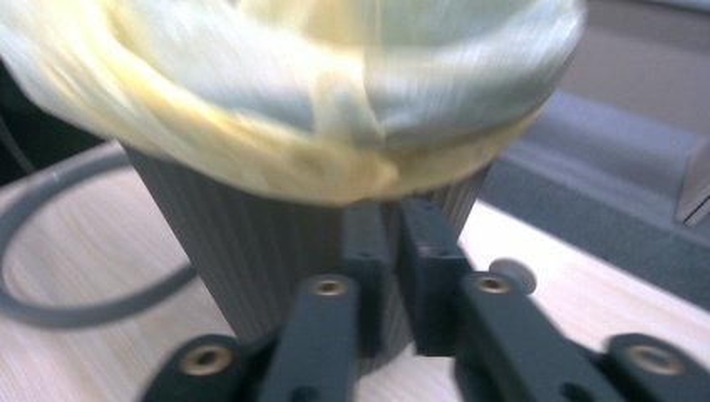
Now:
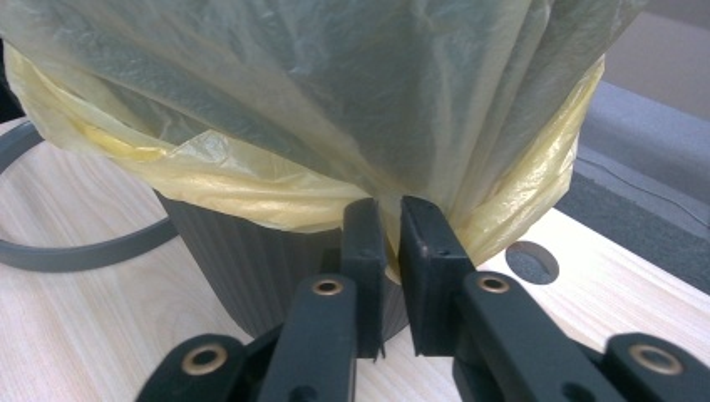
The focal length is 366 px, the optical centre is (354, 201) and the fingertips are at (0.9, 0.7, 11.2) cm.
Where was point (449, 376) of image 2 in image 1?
[449, 384]
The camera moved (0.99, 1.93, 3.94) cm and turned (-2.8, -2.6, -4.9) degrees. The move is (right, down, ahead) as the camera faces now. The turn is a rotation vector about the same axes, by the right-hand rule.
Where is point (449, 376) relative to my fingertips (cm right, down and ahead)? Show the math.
Same point in image 1: (449, 384)
Lens distortion: small
With the camera's turn undone = (449, 384) rotated by (2.8, 2.6, 4.9) degrees = (449, 372)
Shift in y = 372 - 376 = -4 px, too small to triangulate
Depth by eye: about 26.7 cm
Right of the camera: about 7.0 cm
Down from the camera: about 12.9 cm
Offset = (right, down, depth) - fingertips = (7.0, 12.9, 26.7) - (0.9, 0.7, 11.2) = (6.1, 12.2, 15.5) cm
Between the fingers? no
